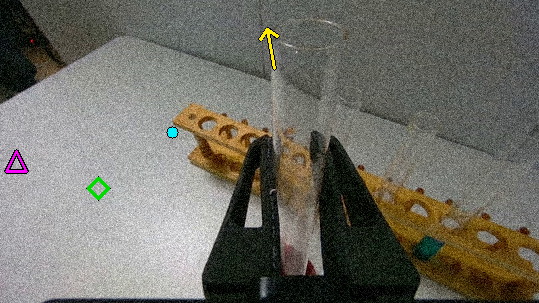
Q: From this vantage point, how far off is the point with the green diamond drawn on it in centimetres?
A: 37.1 centimeters
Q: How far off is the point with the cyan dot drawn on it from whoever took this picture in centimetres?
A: 43.8 centimeters
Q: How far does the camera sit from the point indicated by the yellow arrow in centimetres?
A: 44.4 centimeters
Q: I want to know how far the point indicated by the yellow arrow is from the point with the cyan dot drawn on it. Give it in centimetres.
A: 22.6 centimeters
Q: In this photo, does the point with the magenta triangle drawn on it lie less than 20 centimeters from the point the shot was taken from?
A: No
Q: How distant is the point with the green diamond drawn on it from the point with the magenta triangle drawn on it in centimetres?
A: 15.0 centimeters
